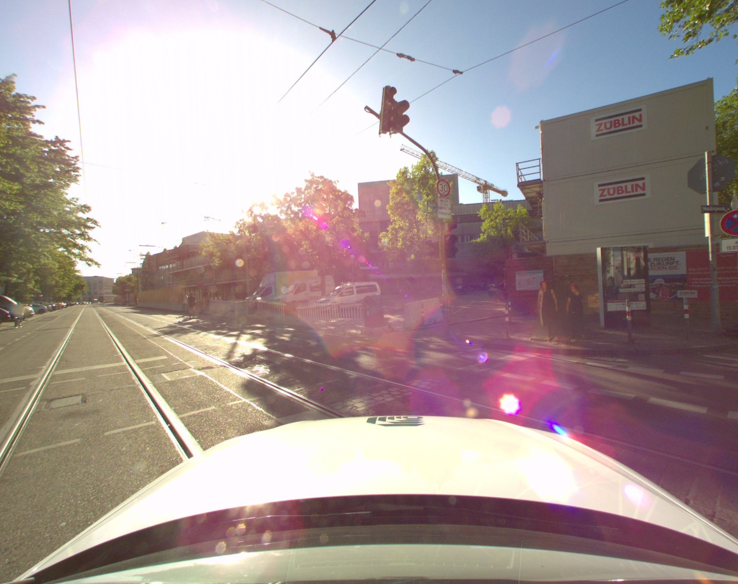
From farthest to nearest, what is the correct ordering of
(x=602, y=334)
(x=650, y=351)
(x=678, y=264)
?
1. (x=678, y=264)
2. (x=602, y=334)
3. (x=650, y=351)

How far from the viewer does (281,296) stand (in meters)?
27.5

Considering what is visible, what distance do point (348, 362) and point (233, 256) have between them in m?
29.0

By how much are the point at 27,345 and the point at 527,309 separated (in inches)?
820

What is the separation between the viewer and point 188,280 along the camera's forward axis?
63048mm

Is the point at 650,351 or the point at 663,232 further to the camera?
the point at 663,232

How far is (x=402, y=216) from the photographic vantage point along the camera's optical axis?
3711 cm

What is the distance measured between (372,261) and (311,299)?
130 feet

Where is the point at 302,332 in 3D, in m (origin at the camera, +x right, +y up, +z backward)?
(-2.72, -1.63, -14.58)

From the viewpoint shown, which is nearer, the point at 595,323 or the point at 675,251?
the point at 595,323

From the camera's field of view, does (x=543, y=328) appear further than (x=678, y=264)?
No

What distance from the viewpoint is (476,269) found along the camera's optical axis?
54.3m

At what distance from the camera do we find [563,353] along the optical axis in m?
7.46

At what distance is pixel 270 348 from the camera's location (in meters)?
10.1

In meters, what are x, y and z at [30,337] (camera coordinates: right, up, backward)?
(-17.05, -2.24, -18.65)

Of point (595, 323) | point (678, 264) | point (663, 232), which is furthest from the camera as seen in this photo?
point (663, 232)

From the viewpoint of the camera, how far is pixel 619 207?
545 inches

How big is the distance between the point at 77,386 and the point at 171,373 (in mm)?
1536

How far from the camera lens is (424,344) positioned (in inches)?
386

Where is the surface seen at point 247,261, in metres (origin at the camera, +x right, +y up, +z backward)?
(-12.02, 3.06, -35.13)

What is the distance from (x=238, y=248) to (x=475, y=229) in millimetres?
41778

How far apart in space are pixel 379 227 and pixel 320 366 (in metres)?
59.5

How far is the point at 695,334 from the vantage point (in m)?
7.67
